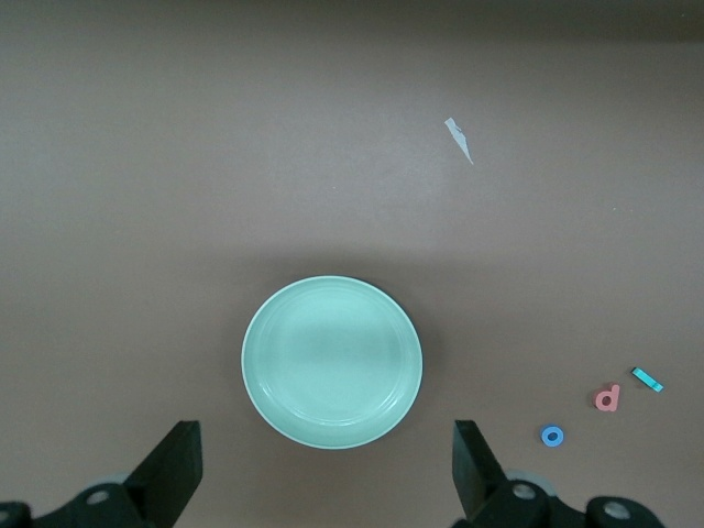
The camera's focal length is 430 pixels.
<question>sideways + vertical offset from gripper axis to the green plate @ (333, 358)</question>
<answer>15 mm to the left / 68 mm down</answer>
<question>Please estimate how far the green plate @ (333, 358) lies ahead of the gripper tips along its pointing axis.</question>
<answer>318 mm</answer>
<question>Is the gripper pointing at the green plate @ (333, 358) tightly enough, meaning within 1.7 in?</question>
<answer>no</answer>
